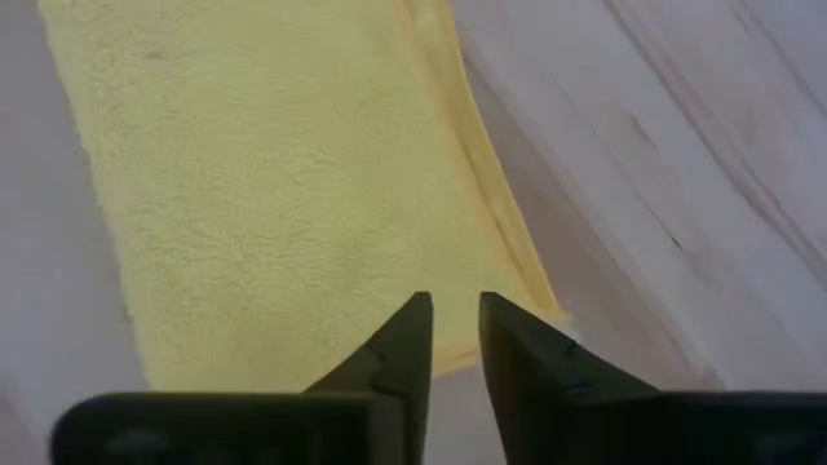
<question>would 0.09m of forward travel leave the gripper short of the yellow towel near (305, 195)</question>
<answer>no</answer>
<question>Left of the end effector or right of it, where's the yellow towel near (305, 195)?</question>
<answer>Left, no doubt.</answer>
